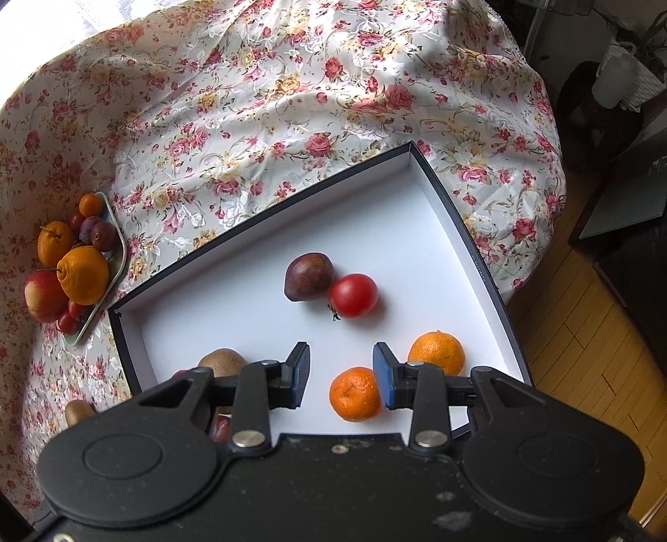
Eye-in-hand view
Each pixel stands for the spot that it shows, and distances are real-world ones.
How far is it from the point at 512,121 over to the point at 224,152? Reply in plain English.

The point at 512,121 and the point at 224,152 are 28.4 cm apart.

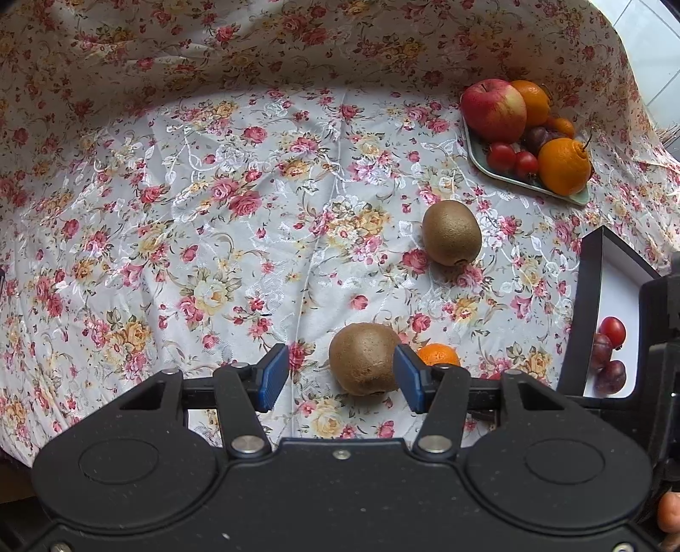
How far is it from the point at 205,413 over to the point at 341,252? Reply in plain English.

The point at 205,413 and the point at 341,252 are 17.4 cm apart.

